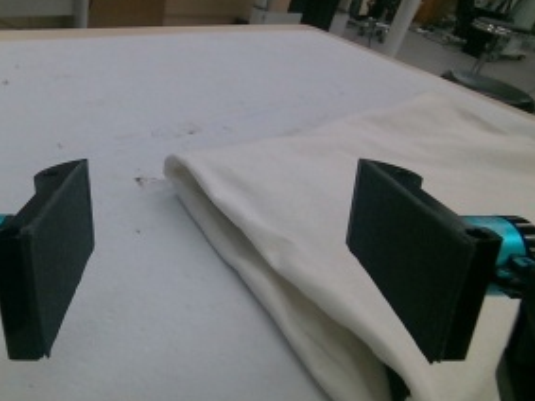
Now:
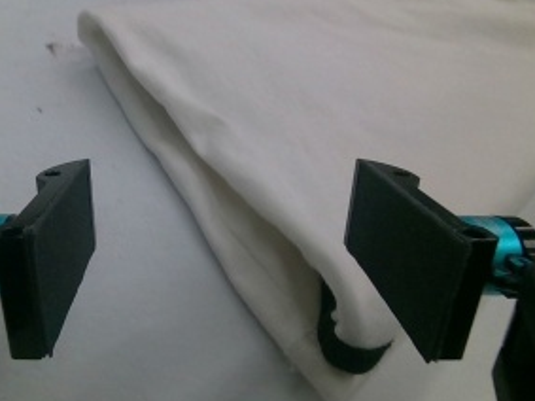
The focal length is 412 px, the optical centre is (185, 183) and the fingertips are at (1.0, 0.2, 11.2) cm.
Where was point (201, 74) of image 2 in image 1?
[263, 202]
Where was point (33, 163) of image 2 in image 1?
[140, 275]
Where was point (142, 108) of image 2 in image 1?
[220, 230]
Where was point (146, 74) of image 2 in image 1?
[225, 203]
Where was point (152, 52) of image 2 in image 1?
[227, 185]
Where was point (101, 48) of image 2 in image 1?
[182, 181]
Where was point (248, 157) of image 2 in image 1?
[315, 269]
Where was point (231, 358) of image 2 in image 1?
out of view
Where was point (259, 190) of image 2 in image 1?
[327, 296]
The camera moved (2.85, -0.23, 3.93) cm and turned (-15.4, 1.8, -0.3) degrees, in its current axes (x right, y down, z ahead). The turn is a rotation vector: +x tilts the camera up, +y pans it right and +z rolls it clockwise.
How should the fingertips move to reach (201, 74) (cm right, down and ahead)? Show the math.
Match in image 1: (263, 202)
Lens distortion: small
With the camera's turn undone = (263, 202) rotated by (15.4, -1.8, 0.3) degrees = (251, 90)
Shift in x = 251 - 201 = 50 px
Pixels from centre = 251 - 185 = 66 px
Depth = (focal length * move right - pixels from centre * move ahead) / shift = (412 * 2.85 - 66 * 3.93) / 50 = (1174.2 - 259.38) / 50 = 914.82 / 50 = 18.3 cm
Right of the camera = (x - centre x) * depth / focal length = (201 - 185) * 18.3 / 412 = 0.7 cm
Down from the camera = (y - centre y) * depth / focal length = (74 - 183) * 18.3 / 412 = -4.8 cm
From the fingertips = (right, down, depth) - fingertips = (0.7, -4.8, 18.3) - (1.0, 0.2, 11.2) = (-0.3, -5.0, 7.1) cm
If I closed now, would that point be between the fingertips? no
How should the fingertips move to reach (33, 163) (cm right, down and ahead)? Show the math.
Match in image 1: (140, 275)
Lens distortion: small
With the camera's turn undone = (140, 275) rotated by (15.4, -1.8, 0.3) degrees = (128, 163)
Shift in x = 128 - 33 = 95 px
Pixels from centre = 128 - 185 = -57 px
Depth = (focal length * move right - pixels from centre * move ahead) / shift = (412 * 2.85 - (-57) * 3.93) / 95 = (1174.2 - (-224.01)) / 95 = 1398.21 / 95 = 14.7 cm
Right of the camera = (x - centre x) * depth / focal length = (33 - 185) * 14.7 / 412 = -5.4 cm
Down from the camera = (y - centre y) * depth / focal length = (163 - 183) * 14.7 / 412 = -0.7 cm
From the fingertips = (right, down, depth) - fingertips = (-5.4, -0.7, 14.7) - (1.0, 0.2, 11.2) = (-6.4, -0.9, 3.5) cm
If I closed now, would that point be between the fingertips? no
